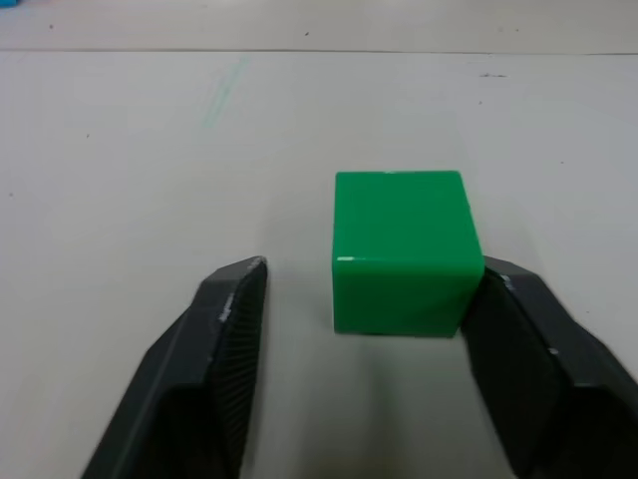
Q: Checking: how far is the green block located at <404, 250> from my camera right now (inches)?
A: About 3.1 inches
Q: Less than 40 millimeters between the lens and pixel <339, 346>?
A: No
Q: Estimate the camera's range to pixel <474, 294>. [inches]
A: About 3.3 inches
